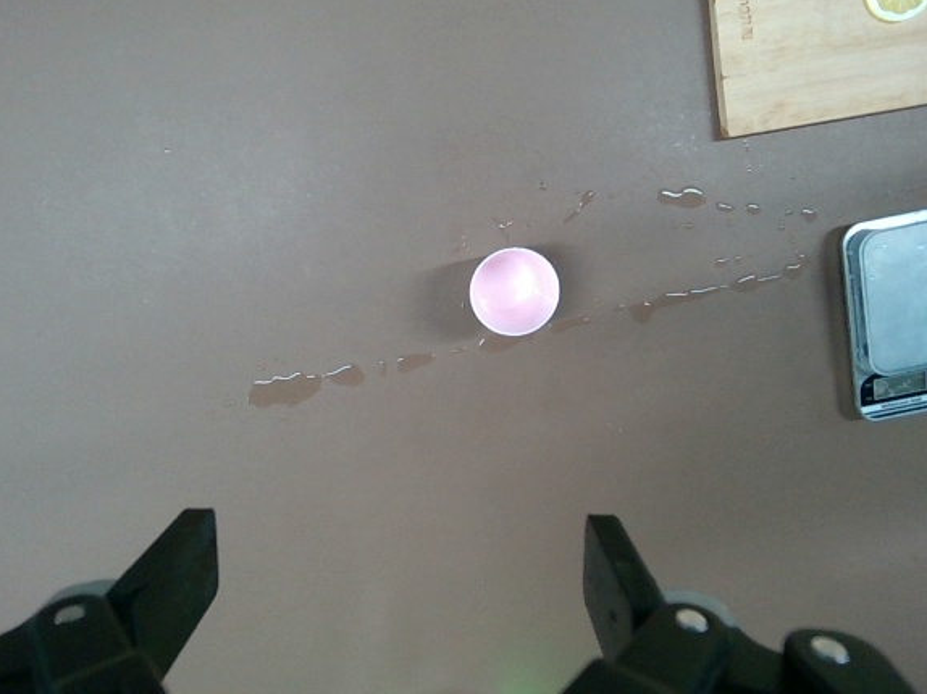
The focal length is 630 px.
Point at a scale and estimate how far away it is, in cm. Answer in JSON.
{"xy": [897, 257], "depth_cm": 58.6}
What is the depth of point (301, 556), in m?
0.669
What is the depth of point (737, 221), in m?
0.616
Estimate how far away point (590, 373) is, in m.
0.641
